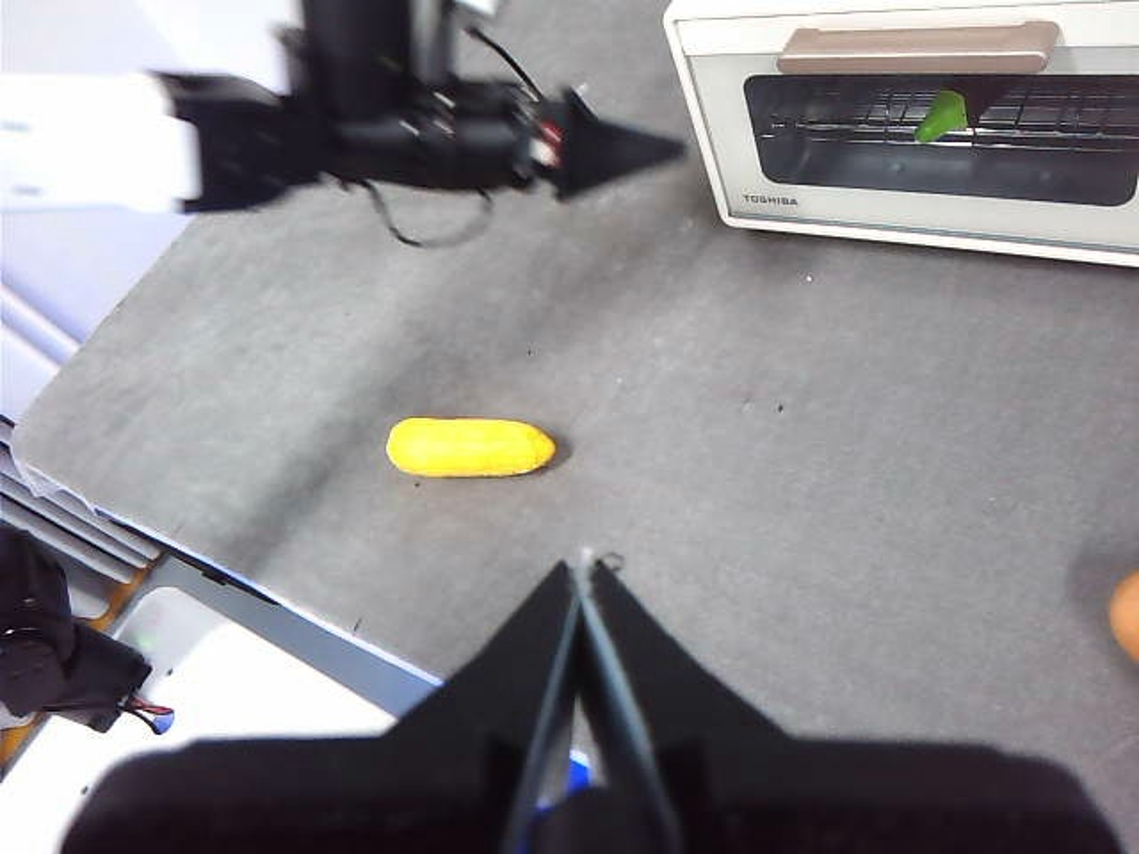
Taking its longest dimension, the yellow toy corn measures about 5 inches.
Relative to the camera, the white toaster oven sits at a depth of 18 inches.
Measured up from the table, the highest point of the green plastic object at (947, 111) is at 5 inches.
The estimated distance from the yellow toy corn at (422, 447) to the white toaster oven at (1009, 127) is 16 inches.
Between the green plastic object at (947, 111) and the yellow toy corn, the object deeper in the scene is the yellow toy corn.
